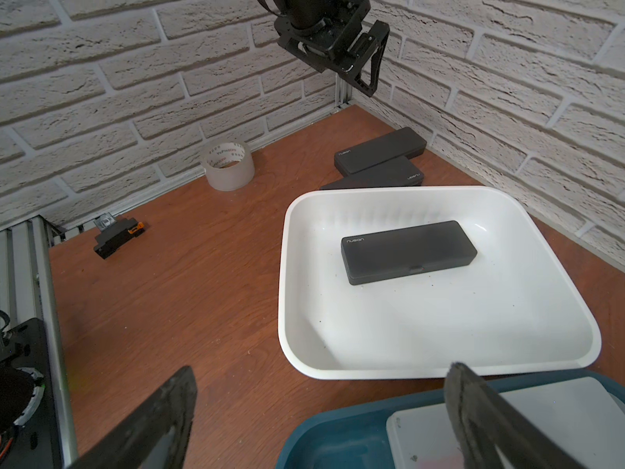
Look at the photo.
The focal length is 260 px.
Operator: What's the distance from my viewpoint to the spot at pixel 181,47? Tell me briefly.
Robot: About 471 millimetres.
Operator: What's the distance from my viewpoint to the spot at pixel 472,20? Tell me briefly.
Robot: About 426 millimetres.
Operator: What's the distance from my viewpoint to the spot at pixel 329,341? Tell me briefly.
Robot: About 345 millimetres.
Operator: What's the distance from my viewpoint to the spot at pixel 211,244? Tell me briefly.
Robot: About 453 millimetres.
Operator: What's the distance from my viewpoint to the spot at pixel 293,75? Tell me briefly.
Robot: About 630 millimetres.
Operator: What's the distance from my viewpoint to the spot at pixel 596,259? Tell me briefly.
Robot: About 391 millimetres.
